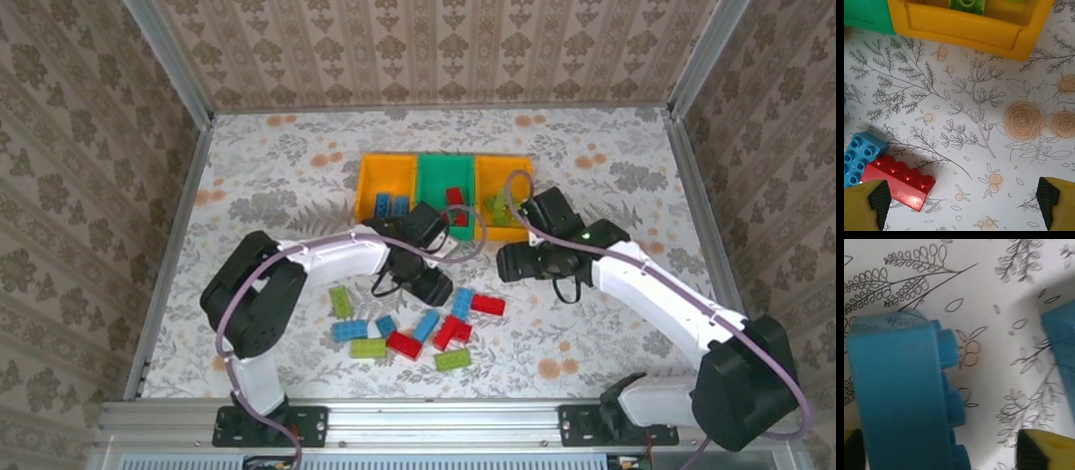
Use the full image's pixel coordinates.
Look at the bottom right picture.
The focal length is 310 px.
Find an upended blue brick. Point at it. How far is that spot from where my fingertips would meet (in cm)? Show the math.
Where the fingertips would meet: at (940, 443), depth ~ 9.4 cm
Upended blue brick: at (905, 409), depth ~ 6.9 cm
Ahead = object depth - fingertip depth = 6.9 - 9.4 = -2.5 cm
Right of the fingertips ~ -0.8 cm
Down from the fingertips ~ -1.7 cm
Straight-line distance = sqrt(ahead**2 + right**2 + down**2) = sqrt((-2.5)**2 + (-0.8)**2 + (-1.7)**2) = 3.1 cm
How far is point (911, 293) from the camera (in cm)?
9.6
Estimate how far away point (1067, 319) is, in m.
0.093
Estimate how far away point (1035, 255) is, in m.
0.101
